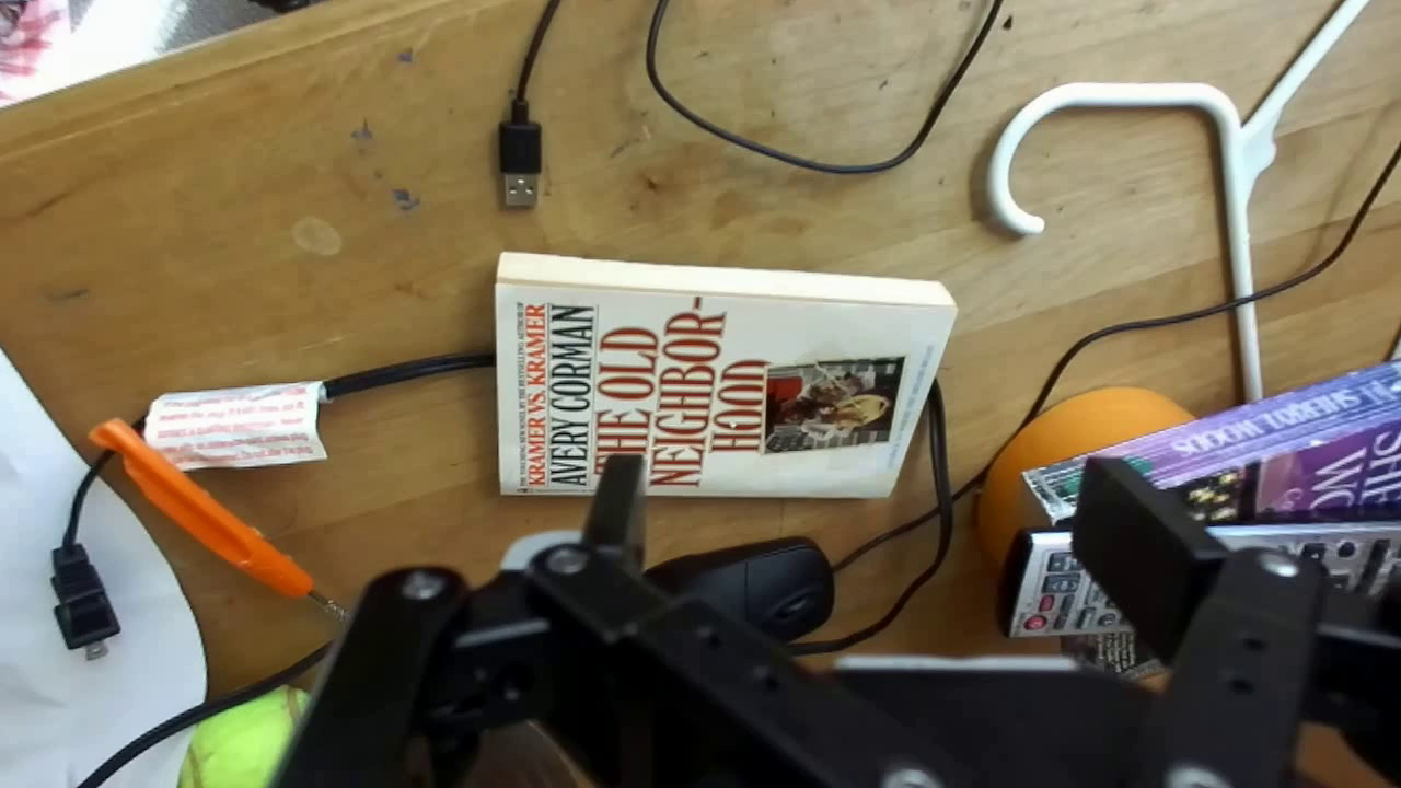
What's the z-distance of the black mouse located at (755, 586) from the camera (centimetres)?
38.0 centimetres.
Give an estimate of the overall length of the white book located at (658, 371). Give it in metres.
0.178 metres.
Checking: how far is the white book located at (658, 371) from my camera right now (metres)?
Depth: 0.317 metres.
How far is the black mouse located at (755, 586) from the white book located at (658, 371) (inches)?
Estimated: 4.9 inches.
